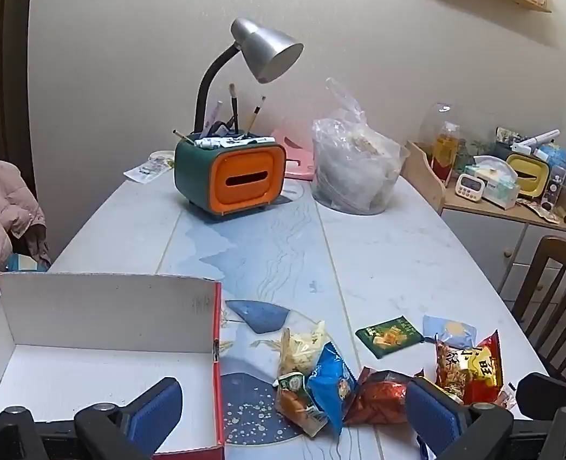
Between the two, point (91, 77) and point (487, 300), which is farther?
point (91, 77)

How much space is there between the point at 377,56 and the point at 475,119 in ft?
1.264

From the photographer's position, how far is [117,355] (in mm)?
442

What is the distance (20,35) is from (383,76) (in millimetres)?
2417

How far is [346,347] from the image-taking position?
1.674ft

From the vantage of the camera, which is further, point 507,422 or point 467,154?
point 467,154

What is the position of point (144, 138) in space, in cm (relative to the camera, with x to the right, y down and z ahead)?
(-43.4, -29.8, 121.0)

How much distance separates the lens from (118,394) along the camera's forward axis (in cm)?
39.2

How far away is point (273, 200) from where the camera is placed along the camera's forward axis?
85.4cm

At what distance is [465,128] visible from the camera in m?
1.208

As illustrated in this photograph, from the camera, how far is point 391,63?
1129 millimetres

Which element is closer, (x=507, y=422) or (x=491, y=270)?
(x=507, y=422)

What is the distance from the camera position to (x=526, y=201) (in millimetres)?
1105

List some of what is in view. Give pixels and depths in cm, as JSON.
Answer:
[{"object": "green flat packet", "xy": [388, 335], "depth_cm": 52.3}, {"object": "tub", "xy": [355, 169], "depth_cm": 86.1}, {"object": "pale chips bag", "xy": [301, 348], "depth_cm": 43.7}, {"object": "grey desk lamp", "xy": [266, 53], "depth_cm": 85.5}, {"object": "blue packet", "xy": [331, 386], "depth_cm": 38.1}, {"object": "red-brown packet", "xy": [379, 396], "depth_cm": 38.1}]

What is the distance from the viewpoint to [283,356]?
0.434 metres

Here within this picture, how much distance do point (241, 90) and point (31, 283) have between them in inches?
36.02

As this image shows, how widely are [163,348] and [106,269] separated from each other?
217mm

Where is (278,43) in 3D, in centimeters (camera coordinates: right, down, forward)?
(-1.2, -42.5, 85.3)
